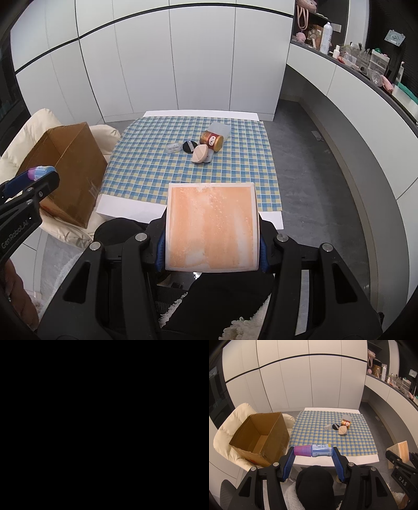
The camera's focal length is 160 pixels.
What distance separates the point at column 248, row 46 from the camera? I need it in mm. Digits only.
922
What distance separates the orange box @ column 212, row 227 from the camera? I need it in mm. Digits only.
78
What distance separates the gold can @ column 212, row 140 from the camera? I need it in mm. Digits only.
509
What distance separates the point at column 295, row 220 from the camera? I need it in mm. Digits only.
818
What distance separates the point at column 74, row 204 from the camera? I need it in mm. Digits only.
340
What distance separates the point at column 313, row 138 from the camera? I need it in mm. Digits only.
1300
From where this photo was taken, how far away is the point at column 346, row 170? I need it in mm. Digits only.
1000
